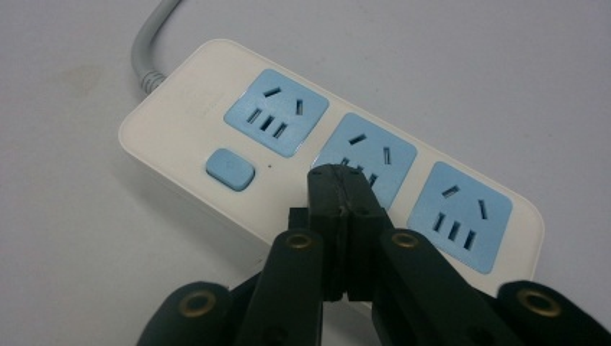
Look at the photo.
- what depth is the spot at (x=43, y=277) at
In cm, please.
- Around 12.8 centimetres.
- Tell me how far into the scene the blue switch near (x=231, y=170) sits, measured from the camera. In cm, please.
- It's 12.0 centimetres away.
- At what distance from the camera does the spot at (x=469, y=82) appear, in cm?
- 18.6 centimetres.
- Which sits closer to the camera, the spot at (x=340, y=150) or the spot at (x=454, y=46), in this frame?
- The spot at (x=340, y=150) is the nearer one.
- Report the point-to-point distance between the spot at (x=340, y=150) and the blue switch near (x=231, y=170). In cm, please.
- Around 4.4 centimetres.
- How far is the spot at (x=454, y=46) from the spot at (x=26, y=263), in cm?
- The distance is about 25.1 centimetres.
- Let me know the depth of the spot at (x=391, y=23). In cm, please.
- I'd estimate 20.2 centimetres.
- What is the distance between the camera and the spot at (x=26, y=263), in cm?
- Roughly 13.0 centimetres from the viewpoint.
